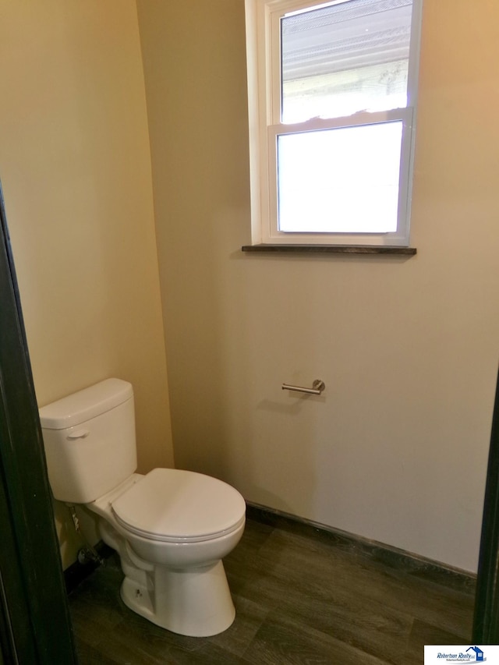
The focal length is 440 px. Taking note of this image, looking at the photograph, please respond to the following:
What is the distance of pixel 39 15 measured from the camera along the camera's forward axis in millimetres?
1421

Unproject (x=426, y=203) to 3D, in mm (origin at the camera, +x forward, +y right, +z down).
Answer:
(1471, 589, -429)

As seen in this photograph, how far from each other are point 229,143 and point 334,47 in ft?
1.64

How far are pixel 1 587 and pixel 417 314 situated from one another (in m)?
1.40

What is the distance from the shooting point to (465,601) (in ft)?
5.37

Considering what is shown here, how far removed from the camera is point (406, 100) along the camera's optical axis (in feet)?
4.89

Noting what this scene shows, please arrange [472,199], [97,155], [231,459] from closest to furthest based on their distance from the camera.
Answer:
1. [472,199]
2. [97,155]
3. [231,459]

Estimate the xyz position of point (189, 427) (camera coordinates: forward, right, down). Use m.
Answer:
(2.20, -0.30, 0.47)

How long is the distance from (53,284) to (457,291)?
140cm

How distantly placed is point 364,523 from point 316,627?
46 cm

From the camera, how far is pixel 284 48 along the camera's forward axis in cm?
167

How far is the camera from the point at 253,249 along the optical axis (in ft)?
5.89

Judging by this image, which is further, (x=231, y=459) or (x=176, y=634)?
(x=231, y=459)

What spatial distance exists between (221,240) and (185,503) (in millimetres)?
1052

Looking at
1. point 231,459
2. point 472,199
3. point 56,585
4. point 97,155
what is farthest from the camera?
point 231,459

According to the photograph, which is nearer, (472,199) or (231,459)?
(472,199)

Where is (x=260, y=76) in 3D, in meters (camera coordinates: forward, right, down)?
(1.71, 0.04, -0.99)

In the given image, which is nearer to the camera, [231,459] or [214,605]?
[214,605]

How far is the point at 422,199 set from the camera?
147 centimetres

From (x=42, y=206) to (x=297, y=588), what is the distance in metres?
1.70

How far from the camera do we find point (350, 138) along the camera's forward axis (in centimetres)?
161

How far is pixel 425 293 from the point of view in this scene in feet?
5.04

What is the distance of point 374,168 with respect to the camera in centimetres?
159
